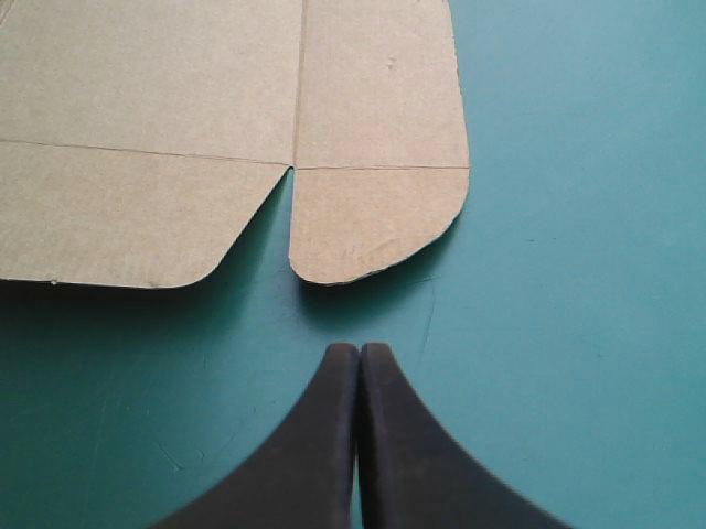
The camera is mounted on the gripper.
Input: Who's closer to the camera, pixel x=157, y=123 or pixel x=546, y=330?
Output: Pixel x=546, y=330.
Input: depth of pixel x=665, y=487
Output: 218 millimeters.
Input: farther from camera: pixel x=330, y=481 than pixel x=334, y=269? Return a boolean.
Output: False
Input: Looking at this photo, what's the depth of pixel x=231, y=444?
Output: 227 millimeters.
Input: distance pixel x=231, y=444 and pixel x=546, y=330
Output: 148 millimeters.
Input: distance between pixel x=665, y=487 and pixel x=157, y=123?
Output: 291 millimeters.
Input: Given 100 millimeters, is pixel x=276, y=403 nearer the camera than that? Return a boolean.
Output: False
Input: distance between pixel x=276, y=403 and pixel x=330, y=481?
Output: 173 millimeters.
